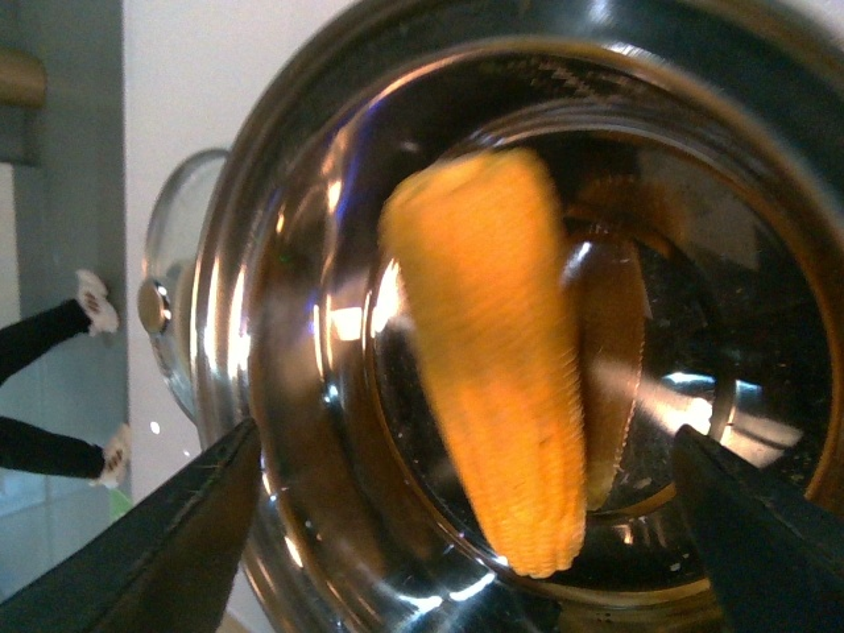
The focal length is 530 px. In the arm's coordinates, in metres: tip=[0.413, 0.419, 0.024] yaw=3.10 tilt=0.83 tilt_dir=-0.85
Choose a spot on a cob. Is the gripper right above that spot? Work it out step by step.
Cob: pixel (496, 394)
Where the gripper would land: (633, 395)
Gap right in the image ≈ -0.022 m
Gap up in the image ≈ 0.004 m
Image right, in the arm's axes = (cos(yaw), sin(yaw)) = (cos(3.10), sin(3.10)) = (-0.999, 0.042)
Image up, in the arm's axes = (-sin(yaw), cos(yaw)) = (-0.042, -0.999)
Move = gap right × image right + gap up × image up = -0.022 × (-0.999, 0.042) + 0.004 × (-0.042, -0.999) = (0.022, -0.005) m
New position = tip + move = (0.413, 0.419) + (0.022, -0.005) = (0.435, 0.414) m
Length of the move = √(0.022² + (-0.005)²) = 0.023 m
Lined up (within 0.02 m)? 0.023 ≥ 0.02, so no
